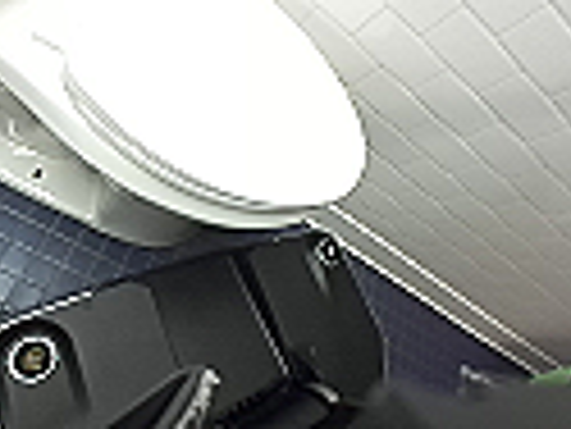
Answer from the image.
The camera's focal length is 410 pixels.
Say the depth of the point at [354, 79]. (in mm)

794

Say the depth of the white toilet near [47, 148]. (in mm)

788

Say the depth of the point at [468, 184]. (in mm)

940

